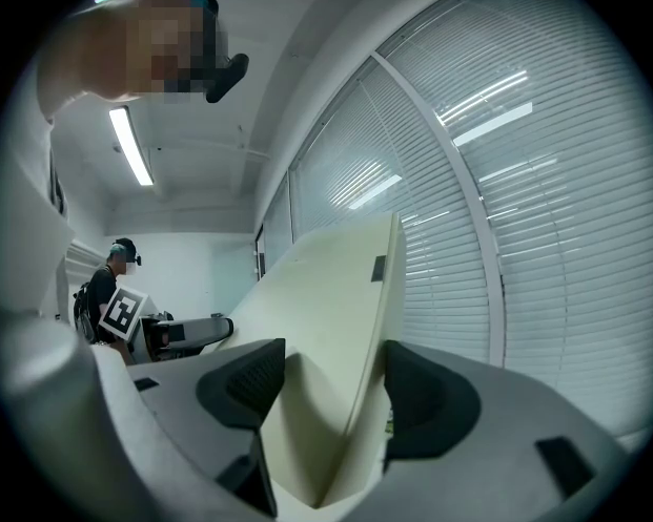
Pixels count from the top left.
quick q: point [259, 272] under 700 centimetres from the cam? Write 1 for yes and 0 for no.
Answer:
1
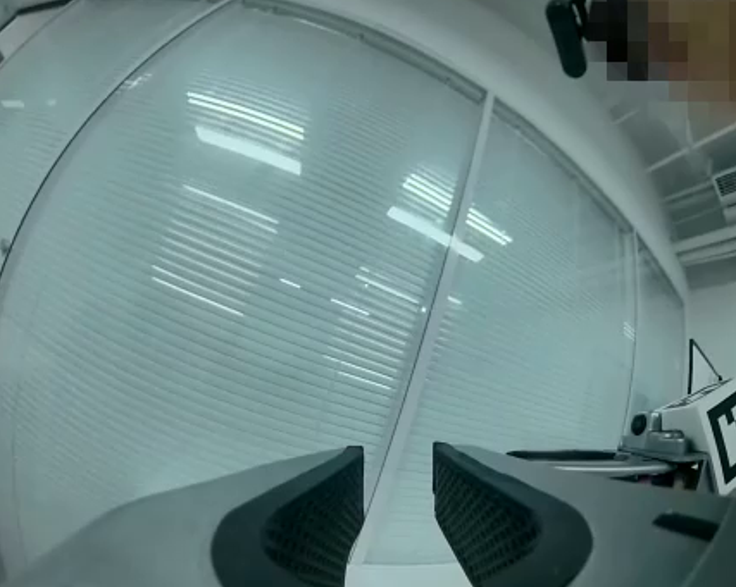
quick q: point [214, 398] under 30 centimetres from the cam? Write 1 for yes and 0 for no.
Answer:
0
